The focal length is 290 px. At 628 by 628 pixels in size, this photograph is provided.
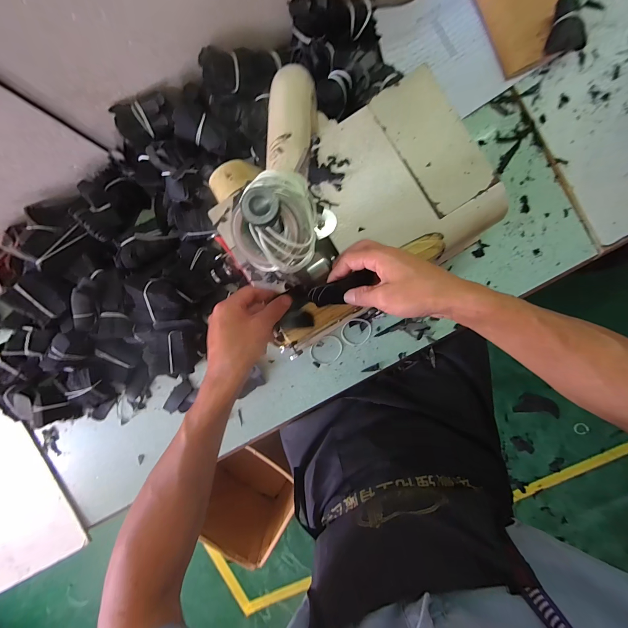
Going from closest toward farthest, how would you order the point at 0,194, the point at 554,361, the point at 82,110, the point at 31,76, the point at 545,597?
the point at 545,597, the point at 554,361, the point at 31,76, the point at 82,110, the point at 0,194

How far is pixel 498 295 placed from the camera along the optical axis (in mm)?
265

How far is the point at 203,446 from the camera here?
30.3cm

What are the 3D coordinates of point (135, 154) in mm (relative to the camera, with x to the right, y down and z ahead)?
(-277, -247, 452)

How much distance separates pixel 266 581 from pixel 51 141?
5.979ft

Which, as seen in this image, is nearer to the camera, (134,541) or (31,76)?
(134,541)

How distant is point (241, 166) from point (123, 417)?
497 millimetres

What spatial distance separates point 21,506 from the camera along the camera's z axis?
1.850ft

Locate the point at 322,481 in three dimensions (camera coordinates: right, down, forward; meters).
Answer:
(0.013, 0.264, 0.461)

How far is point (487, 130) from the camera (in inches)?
19.95

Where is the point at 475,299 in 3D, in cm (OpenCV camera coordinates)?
(14.3, -1.3, 25.8)

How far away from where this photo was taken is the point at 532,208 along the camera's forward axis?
505mm

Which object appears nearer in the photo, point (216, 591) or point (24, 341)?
point (24, 341)

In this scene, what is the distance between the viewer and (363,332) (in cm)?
52.6

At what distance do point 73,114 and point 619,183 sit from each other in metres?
0.844

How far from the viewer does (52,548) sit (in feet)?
1.857

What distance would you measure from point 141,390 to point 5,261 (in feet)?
1.071

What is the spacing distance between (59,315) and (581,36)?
3.116ft

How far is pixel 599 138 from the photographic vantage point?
49.1 centimetres

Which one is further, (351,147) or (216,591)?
(216,591)

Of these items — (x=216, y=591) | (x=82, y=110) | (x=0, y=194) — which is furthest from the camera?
(x=216, y=591)

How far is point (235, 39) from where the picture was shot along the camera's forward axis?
0.414 metres

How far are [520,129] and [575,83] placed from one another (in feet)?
0.363
